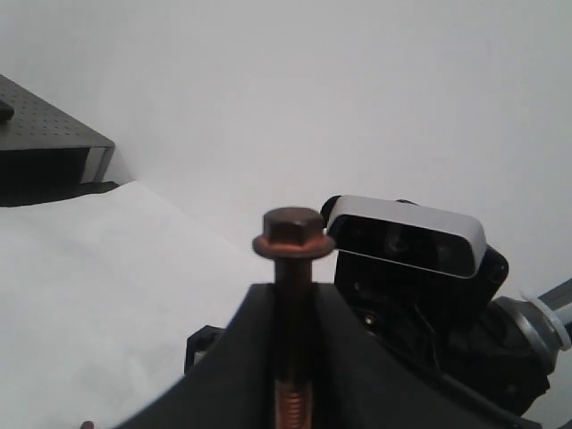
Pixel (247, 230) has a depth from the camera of 797 mm.
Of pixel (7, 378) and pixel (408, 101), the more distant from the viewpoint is pixel (408, 101).
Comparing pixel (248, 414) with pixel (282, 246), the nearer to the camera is pixel (248, 414).
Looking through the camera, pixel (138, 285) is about 566 mm away.
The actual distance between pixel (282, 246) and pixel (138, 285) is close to 512 mm.
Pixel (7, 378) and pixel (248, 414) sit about 397 mm from each other.
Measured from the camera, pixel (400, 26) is 672 mm away.
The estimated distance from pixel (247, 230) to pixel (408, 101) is 352 mm.
